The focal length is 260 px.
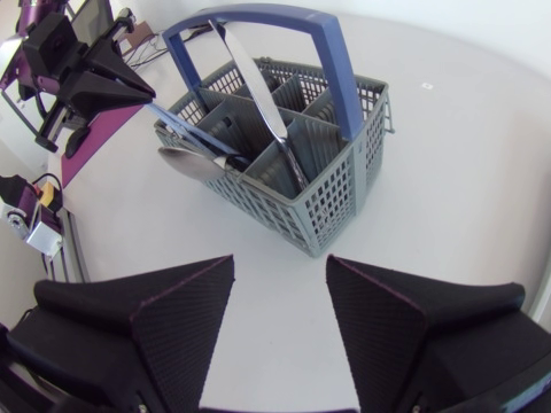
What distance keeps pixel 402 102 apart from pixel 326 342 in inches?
13.70

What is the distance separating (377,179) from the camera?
0.957 feet

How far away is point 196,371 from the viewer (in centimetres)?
6.9

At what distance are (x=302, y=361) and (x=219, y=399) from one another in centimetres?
9.7

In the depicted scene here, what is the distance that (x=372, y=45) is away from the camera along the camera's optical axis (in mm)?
460

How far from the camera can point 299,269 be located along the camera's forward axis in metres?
0.264

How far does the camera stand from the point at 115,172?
471mm

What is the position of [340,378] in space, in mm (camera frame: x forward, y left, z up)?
(195, -57, -157)

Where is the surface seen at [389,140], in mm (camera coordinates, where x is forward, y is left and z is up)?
(316, -152, 87)

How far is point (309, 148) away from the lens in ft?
0.745

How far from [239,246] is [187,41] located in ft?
3.028

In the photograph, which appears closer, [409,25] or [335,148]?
[335,148]

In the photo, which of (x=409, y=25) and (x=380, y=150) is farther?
(x=409, y=25)

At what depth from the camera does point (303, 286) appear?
253 mm

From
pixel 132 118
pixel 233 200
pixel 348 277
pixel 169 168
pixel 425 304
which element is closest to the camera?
pixel 425 304

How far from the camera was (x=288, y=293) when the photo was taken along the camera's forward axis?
0.254m

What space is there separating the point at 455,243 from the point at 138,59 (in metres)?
1.346

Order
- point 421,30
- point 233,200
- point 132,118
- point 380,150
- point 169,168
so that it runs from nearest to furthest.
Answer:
point 380,150 → point 233,200 → point 169,168 → point 421,30 → point 132,118

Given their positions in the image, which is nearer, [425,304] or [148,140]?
[425,304]

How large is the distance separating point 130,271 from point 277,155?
0.272 m

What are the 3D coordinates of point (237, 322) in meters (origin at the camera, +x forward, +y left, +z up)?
(0.251, 0.040, -0.121)

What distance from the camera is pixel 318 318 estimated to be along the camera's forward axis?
0.232 m

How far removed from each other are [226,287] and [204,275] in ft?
0.085
